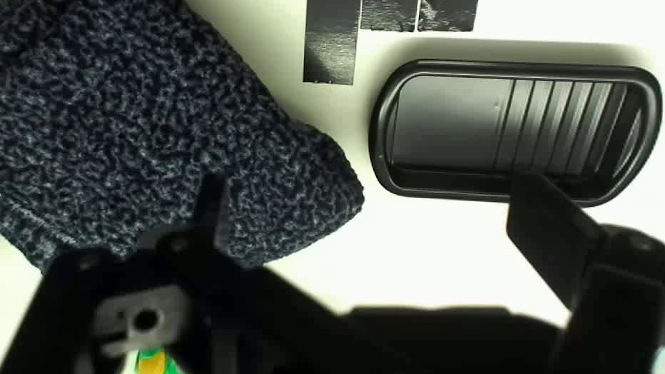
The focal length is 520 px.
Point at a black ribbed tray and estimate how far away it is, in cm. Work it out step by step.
Position in the image: (448, 119)
Edges: (370, 126), (656, 139)
Size in pixels = sqrt((656 - 370)**2 + (139 - 126)**2) = 286 px
Real size ~ 26.0 cm
Distance = focal length * real size / size in pixels = 520 * 26.0 / 286 = 47.3 cm
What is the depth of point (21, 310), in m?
0.775
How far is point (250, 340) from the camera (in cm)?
8.9
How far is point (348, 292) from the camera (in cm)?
66.6
